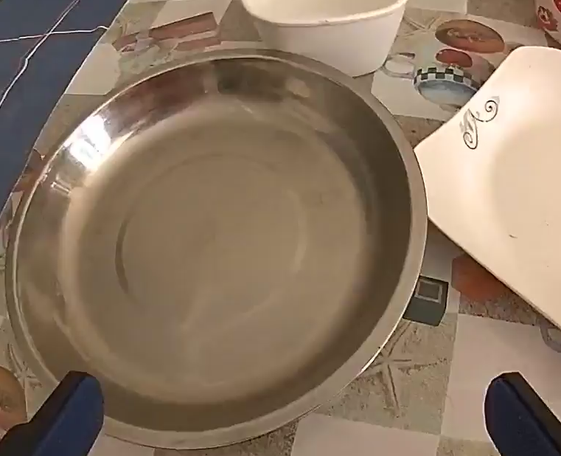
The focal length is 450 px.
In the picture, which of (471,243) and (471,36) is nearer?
(471,243)

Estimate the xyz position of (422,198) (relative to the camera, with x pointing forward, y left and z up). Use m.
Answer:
(0.207, -0.067, 0.014)

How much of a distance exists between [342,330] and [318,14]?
9.97 inches

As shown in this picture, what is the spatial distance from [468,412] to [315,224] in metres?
0.127

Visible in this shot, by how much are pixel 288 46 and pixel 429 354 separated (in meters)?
0.196

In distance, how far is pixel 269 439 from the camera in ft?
0.648

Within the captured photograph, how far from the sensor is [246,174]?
10.64 inches

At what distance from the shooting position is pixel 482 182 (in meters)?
0.234

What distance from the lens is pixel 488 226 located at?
0.724 ft

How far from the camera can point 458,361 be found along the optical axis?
0.657 ft

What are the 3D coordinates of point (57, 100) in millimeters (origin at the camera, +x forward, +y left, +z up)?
(341, 190, 109)

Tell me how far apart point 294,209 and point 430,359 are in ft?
0.361

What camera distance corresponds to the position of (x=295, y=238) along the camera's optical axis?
0.804 ft

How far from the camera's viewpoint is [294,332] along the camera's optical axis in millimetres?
221

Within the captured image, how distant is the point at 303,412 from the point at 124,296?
0.419 feet

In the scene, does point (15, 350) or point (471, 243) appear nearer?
point (471, 243)

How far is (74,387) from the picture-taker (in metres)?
0.090

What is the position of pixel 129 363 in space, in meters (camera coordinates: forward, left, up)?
(0.225, 0.081, -0.072)

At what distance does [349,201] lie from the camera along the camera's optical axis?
0.824ft

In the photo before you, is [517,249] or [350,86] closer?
[517,249]

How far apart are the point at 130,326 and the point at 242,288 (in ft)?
0.221

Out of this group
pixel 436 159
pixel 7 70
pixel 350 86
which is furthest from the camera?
pixel 7 70

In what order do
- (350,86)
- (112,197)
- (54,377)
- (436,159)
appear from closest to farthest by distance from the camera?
(54,377) → (436,159) → (350,86) → (112,197)
